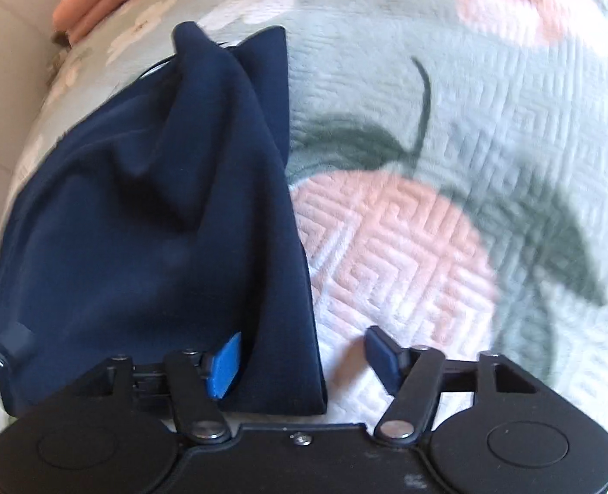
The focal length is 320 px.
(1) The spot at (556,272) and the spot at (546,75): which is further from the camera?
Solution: the spot at (546,75)
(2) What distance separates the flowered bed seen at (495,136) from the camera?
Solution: 0.158 m
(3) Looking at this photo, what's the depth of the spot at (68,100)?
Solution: 0.493 m
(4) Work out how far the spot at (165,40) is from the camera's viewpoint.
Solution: 0.374 m
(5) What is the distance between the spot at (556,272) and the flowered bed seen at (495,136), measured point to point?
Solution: 0.086 m
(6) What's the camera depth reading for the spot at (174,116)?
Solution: 0.164 m
